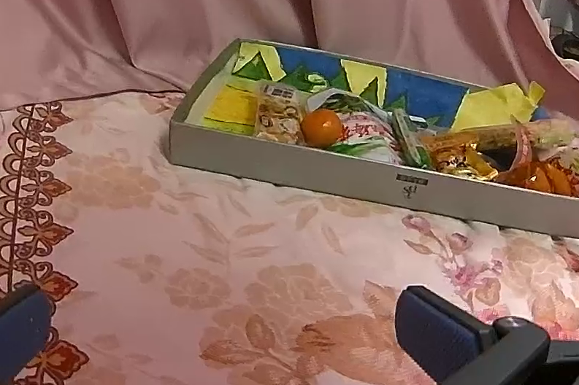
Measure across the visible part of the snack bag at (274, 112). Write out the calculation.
Actual span ≈ 3.8 cm
Edges: (256, 111), (302, 114)
Apparent span = √((302 − 256)² + (114 − 111)²) = 46 px
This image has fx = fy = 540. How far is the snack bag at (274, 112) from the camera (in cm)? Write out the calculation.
Distance = focal length × actual span ÷ apparent span = 540 × 3.8 ÷ 46 = 44.6 cm
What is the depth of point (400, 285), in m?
0.314
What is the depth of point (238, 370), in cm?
24.7
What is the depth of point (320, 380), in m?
0.245
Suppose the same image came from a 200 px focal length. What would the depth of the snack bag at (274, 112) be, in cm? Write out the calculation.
Distance = focal length × actual span ÷ apparent span = 200 × 3.8 ÷ 46 = 16.5 cm
